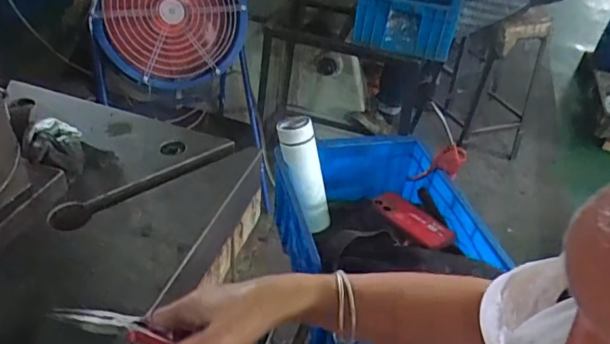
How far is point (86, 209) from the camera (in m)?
0.591
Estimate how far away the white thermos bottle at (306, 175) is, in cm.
90.0
